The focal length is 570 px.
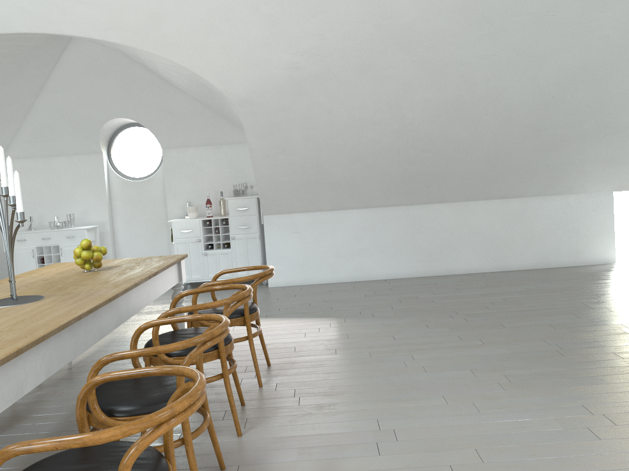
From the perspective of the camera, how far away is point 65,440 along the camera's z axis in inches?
53.7

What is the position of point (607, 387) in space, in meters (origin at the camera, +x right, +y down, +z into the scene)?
(1.66, 0.86, 3.22)

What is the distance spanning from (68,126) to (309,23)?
4.12m

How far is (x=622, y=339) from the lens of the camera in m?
4.07

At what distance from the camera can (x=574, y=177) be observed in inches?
265

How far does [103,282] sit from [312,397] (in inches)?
54.2

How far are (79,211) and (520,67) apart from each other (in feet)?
19.2

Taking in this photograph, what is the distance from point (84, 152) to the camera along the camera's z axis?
7675 millimetres

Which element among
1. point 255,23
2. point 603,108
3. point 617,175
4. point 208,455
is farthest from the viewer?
point 617,175

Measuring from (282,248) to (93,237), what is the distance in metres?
2.53

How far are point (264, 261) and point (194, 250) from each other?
97 cm

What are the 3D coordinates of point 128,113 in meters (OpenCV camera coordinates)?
(-2.37, -1.56, 7.17)

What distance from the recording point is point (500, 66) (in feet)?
16.9

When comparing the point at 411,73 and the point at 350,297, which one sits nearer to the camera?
the point at 411,73

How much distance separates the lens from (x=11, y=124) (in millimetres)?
7057

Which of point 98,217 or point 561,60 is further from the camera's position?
point 98,217

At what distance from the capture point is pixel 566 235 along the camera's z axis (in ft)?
23.2

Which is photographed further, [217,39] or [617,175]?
[617,175]

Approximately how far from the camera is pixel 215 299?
4.05 meters

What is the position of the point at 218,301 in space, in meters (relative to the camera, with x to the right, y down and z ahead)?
(-0.48, 0.33, 2.84)

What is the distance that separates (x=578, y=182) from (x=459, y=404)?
4664mm

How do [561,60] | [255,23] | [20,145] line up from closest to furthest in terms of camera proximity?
[255,23], [561,60], [20,145]

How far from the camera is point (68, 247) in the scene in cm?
716
